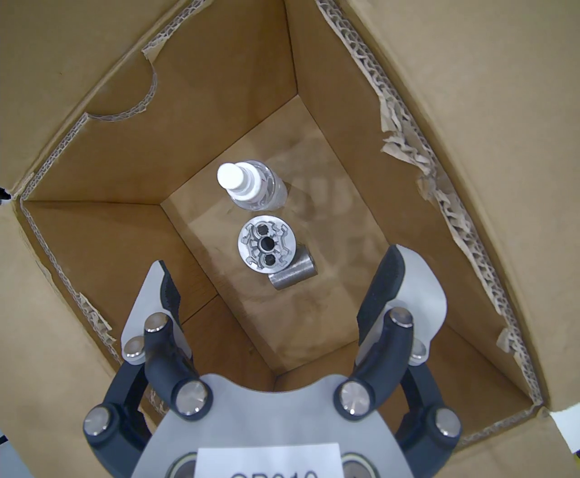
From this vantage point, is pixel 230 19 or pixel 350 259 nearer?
pixel 230 19

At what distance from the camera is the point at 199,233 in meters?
0.278

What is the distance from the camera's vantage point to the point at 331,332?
27.4 centimetres

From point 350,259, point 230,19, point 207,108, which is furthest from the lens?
point 350,259

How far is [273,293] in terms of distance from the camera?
277 millimetres

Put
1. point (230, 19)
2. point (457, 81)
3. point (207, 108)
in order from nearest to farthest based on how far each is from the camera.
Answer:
point (457, 81), point (230, 19), point (207, 108)

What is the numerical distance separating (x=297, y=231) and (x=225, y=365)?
163 millimetres

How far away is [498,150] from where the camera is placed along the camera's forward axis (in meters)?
0.086

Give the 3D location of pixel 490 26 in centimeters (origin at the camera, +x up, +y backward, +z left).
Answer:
(8.9, -7.7, -8.6)

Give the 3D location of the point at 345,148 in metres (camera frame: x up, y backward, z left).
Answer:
(0.081, -0.197, -0.054)

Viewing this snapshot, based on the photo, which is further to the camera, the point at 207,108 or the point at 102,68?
the point at 207,108

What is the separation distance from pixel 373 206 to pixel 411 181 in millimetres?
104

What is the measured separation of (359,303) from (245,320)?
0.146 m

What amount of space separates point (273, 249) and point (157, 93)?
15.3 cm

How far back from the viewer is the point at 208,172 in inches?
10.37

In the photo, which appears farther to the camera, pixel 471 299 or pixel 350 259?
pixel 350 259

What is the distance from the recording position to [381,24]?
8.7 cm

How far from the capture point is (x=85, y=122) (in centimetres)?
12.5

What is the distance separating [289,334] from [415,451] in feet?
0.781

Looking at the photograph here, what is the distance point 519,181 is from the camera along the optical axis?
0.086m

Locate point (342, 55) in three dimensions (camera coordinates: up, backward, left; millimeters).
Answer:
(93, -105, -29)

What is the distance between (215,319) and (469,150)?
267 mm

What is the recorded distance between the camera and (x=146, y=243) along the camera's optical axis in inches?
8.89
